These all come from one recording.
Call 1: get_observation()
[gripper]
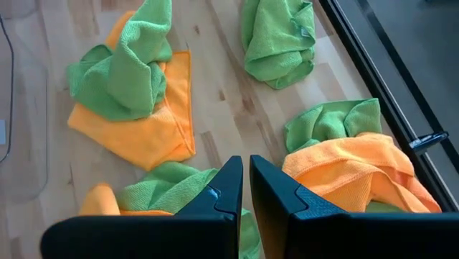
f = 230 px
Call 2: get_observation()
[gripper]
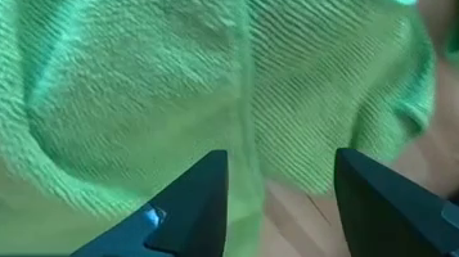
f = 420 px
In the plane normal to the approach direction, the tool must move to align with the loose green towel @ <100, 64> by 56 mm to the left and 22 mm up.
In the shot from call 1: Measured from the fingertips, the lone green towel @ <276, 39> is 347 mm away.
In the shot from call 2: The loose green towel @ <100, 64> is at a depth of 124 mm.
